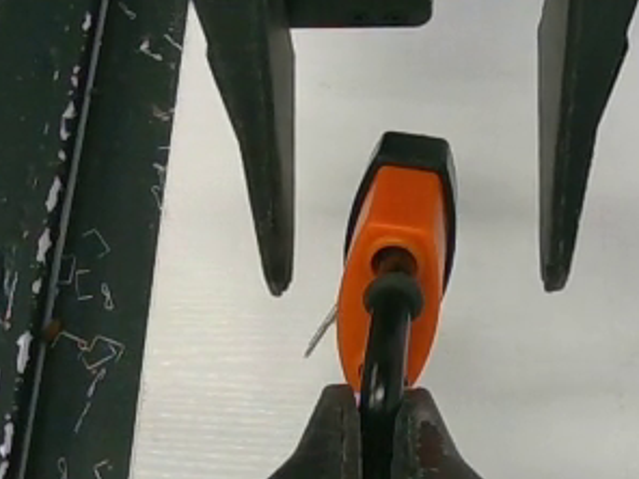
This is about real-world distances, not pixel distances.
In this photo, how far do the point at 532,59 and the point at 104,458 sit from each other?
0.267 m

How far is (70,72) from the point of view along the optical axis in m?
0.397

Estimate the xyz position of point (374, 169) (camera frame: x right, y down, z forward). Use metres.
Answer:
(0.012, -0.015, 0.181)

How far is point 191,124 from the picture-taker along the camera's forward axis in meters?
0.387

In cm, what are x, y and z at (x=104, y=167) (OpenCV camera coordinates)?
(-9.6, -3.2, 39.3)

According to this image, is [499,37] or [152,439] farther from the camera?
[499,37]

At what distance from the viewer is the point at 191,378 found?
33.1cm

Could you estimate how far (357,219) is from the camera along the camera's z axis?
0.607 ft

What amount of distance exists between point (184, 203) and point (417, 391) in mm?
243

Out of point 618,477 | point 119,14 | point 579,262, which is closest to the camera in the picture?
point 618,477

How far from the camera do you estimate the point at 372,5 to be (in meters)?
0.218

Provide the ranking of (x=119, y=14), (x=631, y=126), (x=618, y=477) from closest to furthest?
(x=618, y=477), (x=631, y=126), (x=119, y=14)

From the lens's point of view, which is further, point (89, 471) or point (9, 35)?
point (9, 35)

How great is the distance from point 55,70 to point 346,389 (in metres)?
0.301

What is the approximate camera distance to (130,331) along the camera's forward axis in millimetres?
356

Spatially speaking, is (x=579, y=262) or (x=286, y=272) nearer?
(x=286, y=272)

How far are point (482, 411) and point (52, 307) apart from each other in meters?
0.182

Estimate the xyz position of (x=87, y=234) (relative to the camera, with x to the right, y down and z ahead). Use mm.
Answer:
(-100, -2, 378)

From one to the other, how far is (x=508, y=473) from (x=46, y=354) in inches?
7.57

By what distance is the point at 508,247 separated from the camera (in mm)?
362

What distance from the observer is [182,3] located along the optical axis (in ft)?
1.413

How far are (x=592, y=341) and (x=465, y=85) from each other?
0.448ft

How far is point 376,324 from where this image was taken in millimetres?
150
